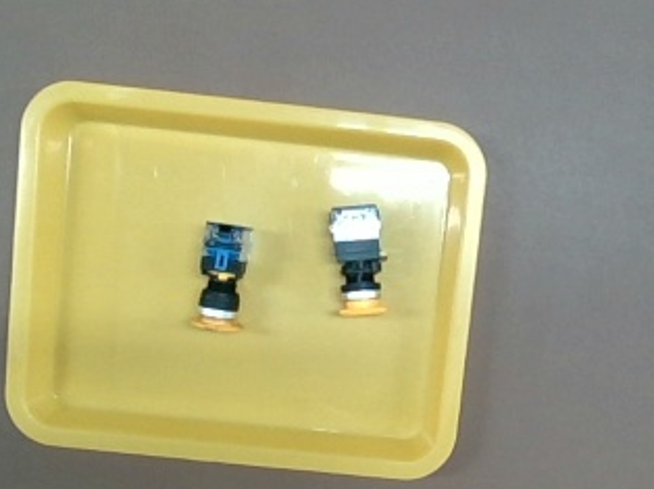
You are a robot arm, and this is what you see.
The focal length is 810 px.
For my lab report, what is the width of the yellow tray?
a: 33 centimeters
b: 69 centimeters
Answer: a
